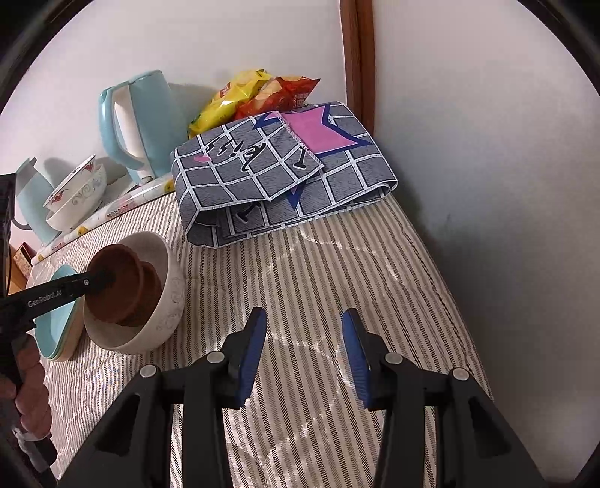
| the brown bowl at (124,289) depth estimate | 0.166 meters |
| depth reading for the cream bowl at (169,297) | 0.156 meters |
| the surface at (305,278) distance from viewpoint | 0.217 meters |
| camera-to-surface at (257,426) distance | 0.142 meters |
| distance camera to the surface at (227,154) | 0.272 meters |
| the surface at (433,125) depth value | 0.276 meters |
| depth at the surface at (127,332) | 0.169 meters |
